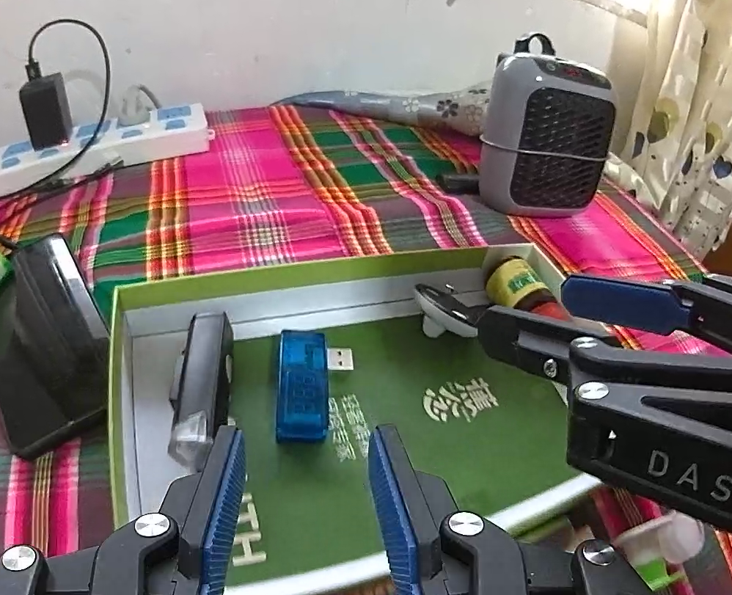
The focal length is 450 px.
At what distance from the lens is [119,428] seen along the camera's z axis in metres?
0.14

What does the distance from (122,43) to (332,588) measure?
0.52 m

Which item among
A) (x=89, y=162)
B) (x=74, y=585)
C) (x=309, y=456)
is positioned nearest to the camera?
(x=74, y=585)

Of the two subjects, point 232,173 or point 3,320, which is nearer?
point 3,320

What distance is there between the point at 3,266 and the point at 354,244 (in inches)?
9.19

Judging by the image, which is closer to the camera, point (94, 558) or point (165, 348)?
point (94, 558)

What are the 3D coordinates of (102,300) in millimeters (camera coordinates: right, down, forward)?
(-153, 0, 231)

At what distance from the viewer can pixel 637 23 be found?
21.29 inches

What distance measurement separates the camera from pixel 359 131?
446 millimetres

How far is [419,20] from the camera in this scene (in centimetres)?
47.6

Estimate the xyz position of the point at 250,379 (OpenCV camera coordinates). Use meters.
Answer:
(-0.053, 0.038, 0.202)

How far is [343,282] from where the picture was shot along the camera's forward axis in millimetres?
233

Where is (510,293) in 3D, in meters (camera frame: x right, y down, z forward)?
(0.082, -0.003, 0.247)

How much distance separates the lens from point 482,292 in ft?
0.90

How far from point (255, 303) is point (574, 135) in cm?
26.7

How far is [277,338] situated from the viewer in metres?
0.22

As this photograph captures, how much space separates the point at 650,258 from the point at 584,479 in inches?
10.12

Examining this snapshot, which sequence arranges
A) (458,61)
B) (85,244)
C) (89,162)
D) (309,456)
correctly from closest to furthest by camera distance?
(309,456) < (85,244) < (89,162) < (458,61)

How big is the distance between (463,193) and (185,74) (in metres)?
0.33

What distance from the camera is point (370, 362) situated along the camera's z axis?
0.22m

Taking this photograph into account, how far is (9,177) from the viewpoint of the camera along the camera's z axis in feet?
0.99

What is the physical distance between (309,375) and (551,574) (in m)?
0.14

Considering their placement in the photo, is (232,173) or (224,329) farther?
(232,173)
